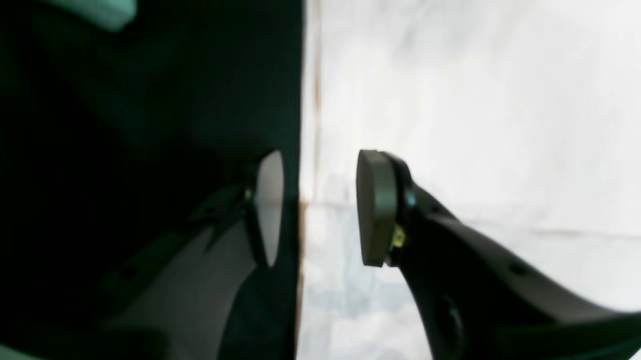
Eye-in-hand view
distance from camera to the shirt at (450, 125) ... 17 centimetres
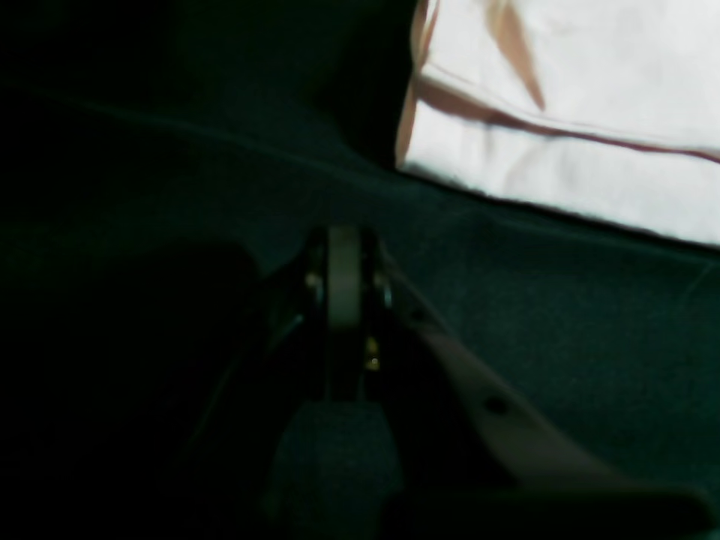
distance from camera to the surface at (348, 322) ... 10 centimetres
